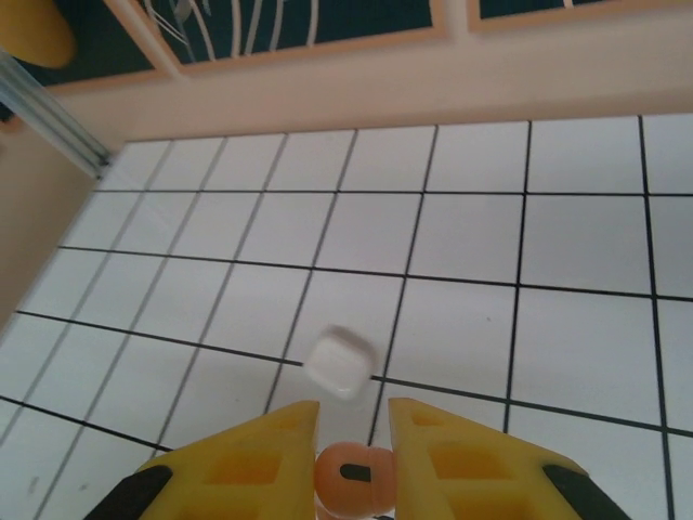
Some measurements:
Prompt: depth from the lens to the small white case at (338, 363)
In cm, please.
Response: About 37 cm.

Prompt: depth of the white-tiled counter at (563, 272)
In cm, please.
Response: About 36 cm.

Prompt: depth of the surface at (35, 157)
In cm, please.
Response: About 65 cm.

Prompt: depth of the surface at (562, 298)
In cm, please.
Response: About 35 cm.

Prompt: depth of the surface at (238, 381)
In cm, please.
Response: About 41 cm.

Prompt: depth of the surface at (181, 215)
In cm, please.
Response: About 55 cm.

